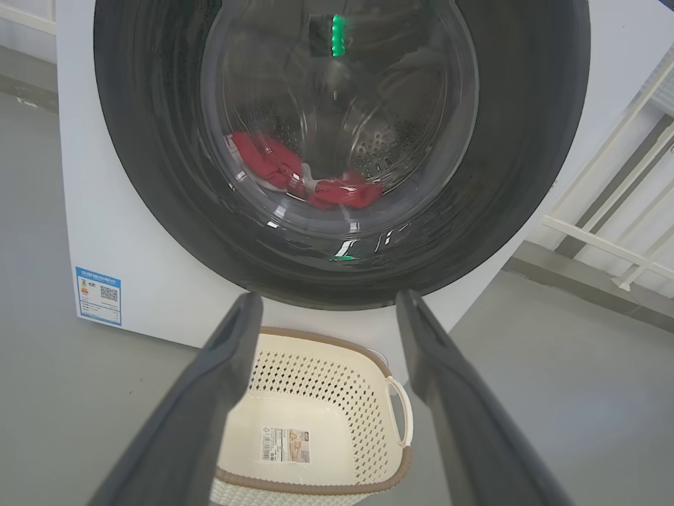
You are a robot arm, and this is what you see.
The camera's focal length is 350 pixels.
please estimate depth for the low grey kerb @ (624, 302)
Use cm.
132.8 cm
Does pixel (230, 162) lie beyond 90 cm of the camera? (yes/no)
No
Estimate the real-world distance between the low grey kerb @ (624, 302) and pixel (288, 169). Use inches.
58.6 in
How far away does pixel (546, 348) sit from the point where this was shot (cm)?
99.9 cm
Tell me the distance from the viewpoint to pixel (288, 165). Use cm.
47.5 cm
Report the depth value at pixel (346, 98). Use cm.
42.2 cm
